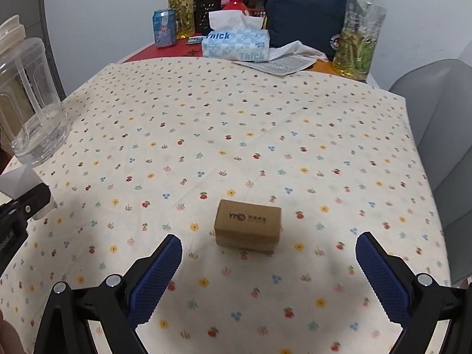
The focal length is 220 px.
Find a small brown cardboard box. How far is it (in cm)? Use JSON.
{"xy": [242, 226], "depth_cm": 14.8}
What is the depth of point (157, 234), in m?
0.17
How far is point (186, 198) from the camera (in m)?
0.19
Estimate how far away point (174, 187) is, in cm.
20.0
